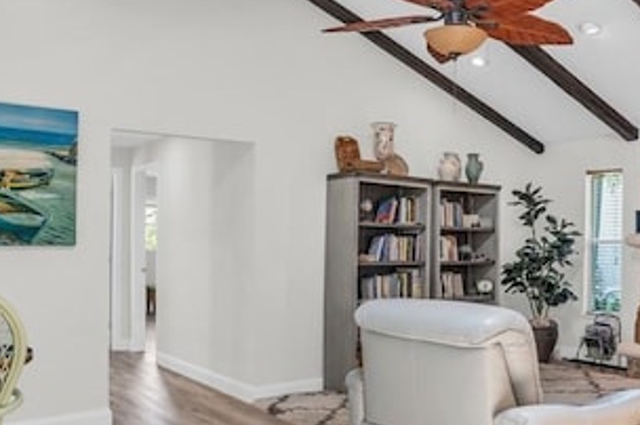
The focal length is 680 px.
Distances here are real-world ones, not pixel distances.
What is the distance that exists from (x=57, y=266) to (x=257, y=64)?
2.05 meters

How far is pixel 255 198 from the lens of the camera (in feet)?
18.0

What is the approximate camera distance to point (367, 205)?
5866 mm

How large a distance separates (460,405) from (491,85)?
460 cm

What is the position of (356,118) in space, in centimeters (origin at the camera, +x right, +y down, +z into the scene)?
(35, -82, 602)

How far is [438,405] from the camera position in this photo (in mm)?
2395

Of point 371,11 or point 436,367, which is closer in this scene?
point 436,367

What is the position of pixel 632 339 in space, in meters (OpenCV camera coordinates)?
(3.00, 1.23, 6.03)

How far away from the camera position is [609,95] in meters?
5.85

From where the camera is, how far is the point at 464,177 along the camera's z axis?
21.6ft

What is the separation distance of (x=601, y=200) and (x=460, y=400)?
5.08 m

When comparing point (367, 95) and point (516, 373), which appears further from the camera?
point (367, 95)

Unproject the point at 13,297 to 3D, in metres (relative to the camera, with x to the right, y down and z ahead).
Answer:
(-1.79, 0.53, 4.55)

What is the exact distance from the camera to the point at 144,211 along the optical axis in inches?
305

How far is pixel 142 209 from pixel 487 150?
12.2 ft

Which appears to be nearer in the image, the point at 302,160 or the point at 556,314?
the point at 302,160

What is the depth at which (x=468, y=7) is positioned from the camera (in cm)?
293

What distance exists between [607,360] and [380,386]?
4587 mm

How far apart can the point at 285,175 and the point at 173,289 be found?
192 cm

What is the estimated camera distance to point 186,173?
6.61 metres

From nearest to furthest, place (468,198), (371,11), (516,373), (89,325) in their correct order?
(516,373) → (89,325) → (371,11) → (468,198)

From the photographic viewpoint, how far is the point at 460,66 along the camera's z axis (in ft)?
20.1

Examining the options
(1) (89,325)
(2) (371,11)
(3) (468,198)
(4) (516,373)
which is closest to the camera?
(4) (516,373)
